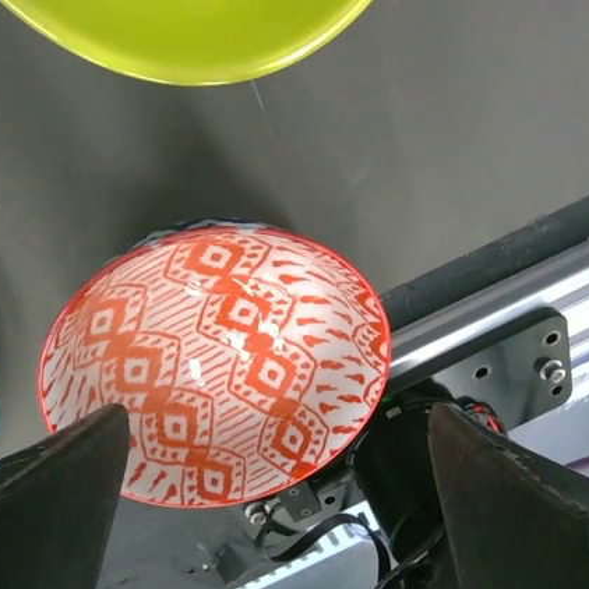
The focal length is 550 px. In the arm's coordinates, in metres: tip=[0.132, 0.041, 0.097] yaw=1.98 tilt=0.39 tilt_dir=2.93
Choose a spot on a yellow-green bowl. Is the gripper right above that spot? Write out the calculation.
Yellow-green bowl: pixel (187, 42)
Where the gripper would land: (229, 275)
Offset right in the image ≈ -0.015 m
Offset up in the image ≈ 0.087 m
Image right, in the arm's axes = (cos(yaw), sin(yaw)) = (cos(1.98), sin(1.98)) = (-0.398, 0.917)
Image up, in the arm's axes = (-sin(yaw), cos(yaw)) = (-0.917, -0.398)
Move = offset right × image right + offset up × image up = -0.015 × (-0.398, 0.917) + 0.087 × (-0.917, -0.398) = (-0.074, -0.048) m
Target = tip + move = (0.132, 0.041) + (-0.074, -0.048) = (0.058, -0.007) m
Distance to move = √((-0.074)² + (-0.048)²) = 0.088 m
Lined up (within 0.02 m)? 0.088 ≥ 0.02, so no
